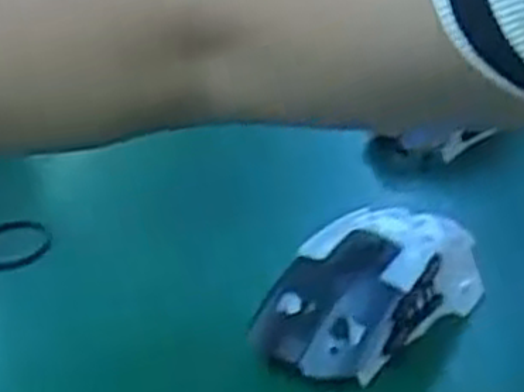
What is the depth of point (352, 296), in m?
0.402
